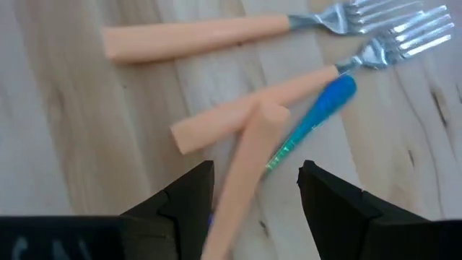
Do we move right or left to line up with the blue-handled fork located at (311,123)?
I'd say right.

